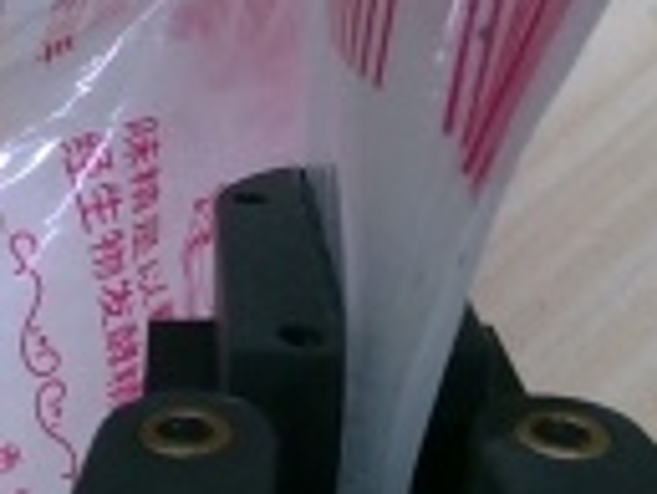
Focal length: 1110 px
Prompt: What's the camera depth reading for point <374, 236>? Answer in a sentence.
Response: Seen from the camera, point <374, 236> lies at a depth of 8.4 cm.

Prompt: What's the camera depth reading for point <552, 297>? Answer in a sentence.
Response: Seen from the camera, point <552, 297> lies at a depth of 16.1 cm.

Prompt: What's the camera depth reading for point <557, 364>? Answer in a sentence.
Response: Seen from the camera, point <557, 364> lies at a depth of 15.6 cm.

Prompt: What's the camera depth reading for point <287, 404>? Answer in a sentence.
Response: Seen from the camera, point <287, 404> lies at a depth of 8.4 cm.

